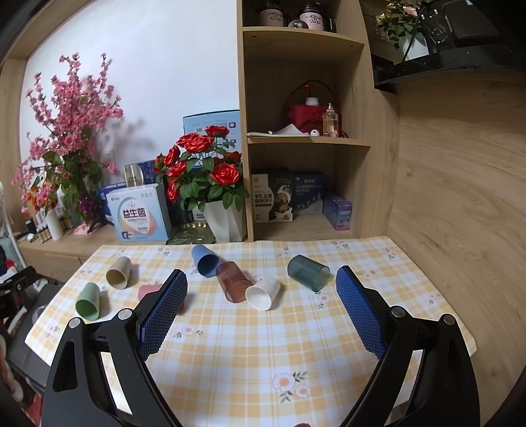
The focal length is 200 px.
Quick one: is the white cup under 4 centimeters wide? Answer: No.
